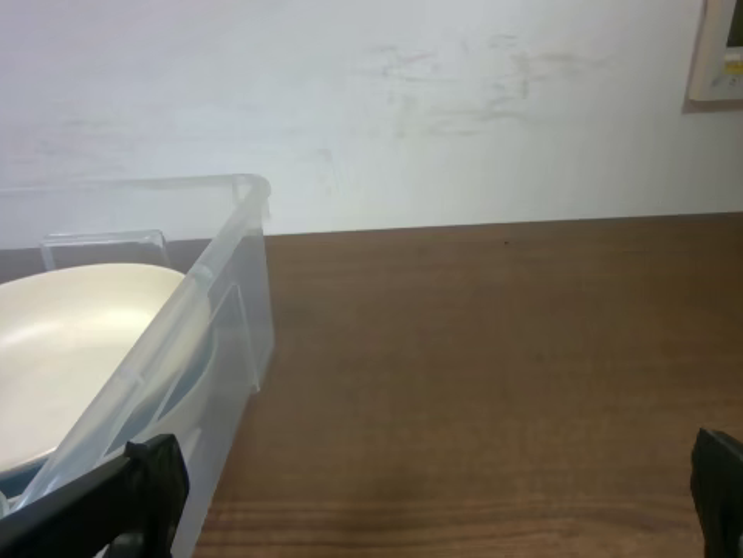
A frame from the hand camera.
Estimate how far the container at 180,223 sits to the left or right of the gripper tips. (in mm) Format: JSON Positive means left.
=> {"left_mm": 197}
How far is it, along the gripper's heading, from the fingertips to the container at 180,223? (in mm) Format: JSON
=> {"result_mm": 306}
